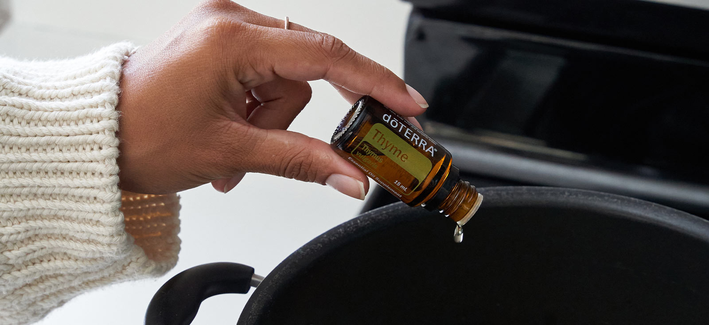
Query: The essential oil bottle near (x=404, y=161), length end to end?
1) 107 mm
2) 61 mm
3) 186 mm
4) 35 mm
Result: 2)
Query: I'm wondering whether the essential oil bottle near (x=404, y=161) is less wide than 40 mm.
1) Yes
2) No
Result: 1)
